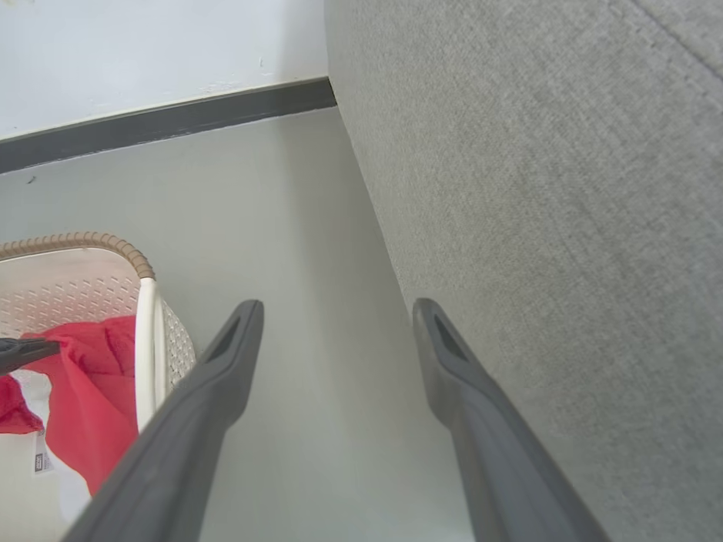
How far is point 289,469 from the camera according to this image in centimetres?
34.4

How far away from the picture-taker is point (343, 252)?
17.99 inches

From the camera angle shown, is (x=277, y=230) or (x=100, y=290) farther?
(x=277, y=230)

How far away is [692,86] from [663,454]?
95 millimetres

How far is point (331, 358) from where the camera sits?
395 millimetres

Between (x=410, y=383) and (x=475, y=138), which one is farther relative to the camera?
(x=410, y=383)

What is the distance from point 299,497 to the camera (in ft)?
1.089

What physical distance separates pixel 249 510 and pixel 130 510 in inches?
13.19

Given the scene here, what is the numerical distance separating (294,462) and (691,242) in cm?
34.7

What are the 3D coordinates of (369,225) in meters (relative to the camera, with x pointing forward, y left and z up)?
(0.475, -0.012, 0.056)

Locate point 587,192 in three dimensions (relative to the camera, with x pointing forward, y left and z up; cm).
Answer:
(11.3, -6.6, 2.3)

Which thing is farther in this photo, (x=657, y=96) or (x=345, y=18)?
(x=345, y=18)

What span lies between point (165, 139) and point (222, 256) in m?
0.233

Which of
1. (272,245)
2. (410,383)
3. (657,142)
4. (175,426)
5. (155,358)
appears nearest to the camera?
(175,426)

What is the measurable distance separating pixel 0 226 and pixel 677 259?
2.267 ft

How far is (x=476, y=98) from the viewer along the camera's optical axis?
15.5 centimetres

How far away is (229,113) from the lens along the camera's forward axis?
550 mm

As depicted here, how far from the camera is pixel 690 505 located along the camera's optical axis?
0.094 m

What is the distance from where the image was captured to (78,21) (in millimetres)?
422

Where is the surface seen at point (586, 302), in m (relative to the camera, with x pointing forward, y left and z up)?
(0.114, -0.068, -0.010)

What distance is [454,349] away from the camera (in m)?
0.095

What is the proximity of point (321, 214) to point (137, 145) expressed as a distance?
1.002ft

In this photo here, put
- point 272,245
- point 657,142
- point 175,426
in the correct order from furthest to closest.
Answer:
point 272,245 → point 657,142 → point 175,426
